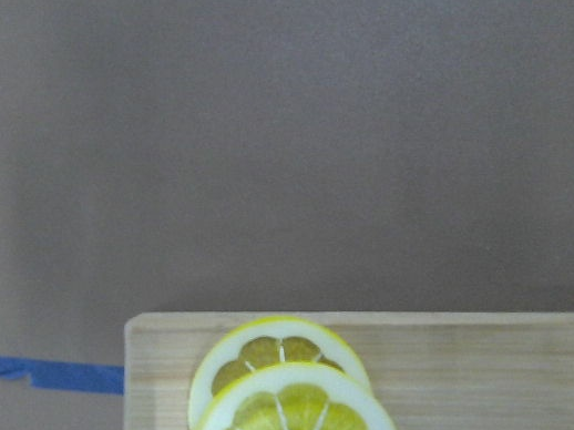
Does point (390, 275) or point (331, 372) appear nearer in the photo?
point (331, 372)

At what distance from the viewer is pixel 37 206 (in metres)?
0.18

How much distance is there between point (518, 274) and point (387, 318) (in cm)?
4.9

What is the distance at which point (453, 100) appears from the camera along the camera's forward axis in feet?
0.60

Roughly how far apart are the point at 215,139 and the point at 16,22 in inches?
3.42

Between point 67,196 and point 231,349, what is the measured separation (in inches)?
3.27

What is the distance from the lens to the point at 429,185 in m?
0.18

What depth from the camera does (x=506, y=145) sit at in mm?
182

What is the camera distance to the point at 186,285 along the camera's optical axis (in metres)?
0.18

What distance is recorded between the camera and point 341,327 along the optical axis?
17.1 centimetres

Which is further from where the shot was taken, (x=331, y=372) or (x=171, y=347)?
(x=171, y=347)

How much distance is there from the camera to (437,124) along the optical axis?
0.18 meters

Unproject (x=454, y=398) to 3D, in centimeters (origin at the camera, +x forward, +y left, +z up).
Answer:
(16.8, -5.5, -6.0)

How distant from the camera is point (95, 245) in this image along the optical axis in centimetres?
18.2

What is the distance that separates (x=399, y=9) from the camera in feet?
0.61

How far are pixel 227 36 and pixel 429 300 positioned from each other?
4.67 inches

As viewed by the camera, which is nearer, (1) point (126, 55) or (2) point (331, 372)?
(2) point (331, 372)

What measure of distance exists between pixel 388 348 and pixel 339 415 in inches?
1.24

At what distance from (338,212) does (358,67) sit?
2.06 inches

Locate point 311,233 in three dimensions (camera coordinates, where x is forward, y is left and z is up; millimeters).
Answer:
(182, -9, -6)

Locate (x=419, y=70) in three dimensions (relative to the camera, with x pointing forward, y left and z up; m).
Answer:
(0.184, -0.047, 0.051)
